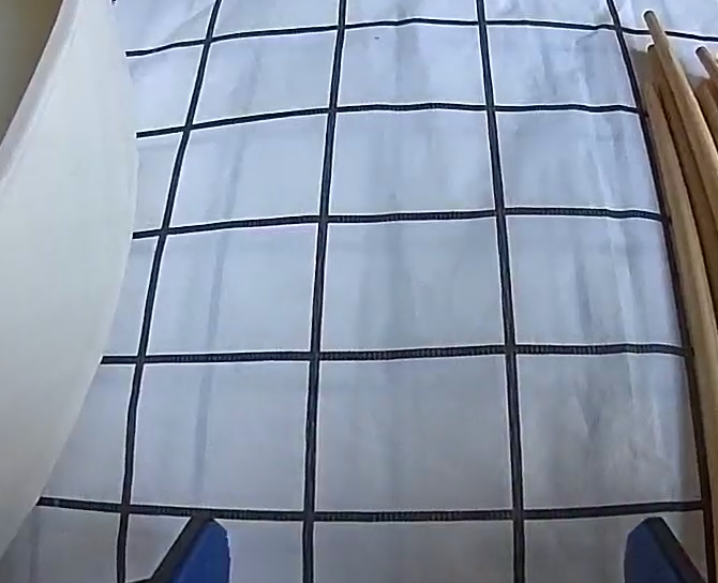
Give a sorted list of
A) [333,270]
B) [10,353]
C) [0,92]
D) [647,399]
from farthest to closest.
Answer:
[0,92], [333,270], [647,399], [10,353]

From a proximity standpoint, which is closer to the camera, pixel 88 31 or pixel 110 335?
pixel 88 31

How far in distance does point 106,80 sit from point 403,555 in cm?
12.6

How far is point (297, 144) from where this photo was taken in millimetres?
190

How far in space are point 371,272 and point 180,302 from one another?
2.03 inches

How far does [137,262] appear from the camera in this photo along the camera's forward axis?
180mm

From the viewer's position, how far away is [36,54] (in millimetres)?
195

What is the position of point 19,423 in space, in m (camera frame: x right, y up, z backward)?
(-0.069, -0.025, -0.119)

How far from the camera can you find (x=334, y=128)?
0.626 feet

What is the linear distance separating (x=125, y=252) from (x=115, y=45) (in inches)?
2.12

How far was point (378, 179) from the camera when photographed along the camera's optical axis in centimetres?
18.1

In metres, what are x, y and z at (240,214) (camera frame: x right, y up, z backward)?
(-0.033, 0.022, -0.182)

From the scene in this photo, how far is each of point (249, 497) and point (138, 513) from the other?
1.15 inches

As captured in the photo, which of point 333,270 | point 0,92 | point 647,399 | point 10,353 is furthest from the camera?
point 0,92

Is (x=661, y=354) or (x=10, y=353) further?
(x=661, y=354)

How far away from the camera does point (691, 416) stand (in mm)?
140

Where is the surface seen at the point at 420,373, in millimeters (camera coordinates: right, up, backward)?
(15, -19, -154)

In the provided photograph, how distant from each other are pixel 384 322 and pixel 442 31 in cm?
10.5

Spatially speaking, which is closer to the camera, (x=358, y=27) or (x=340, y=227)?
(x=340, y=227)

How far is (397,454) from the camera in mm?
146

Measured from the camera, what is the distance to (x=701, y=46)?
195 mm

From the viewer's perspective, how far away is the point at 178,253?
0.179m

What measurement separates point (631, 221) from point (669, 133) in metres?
0.035
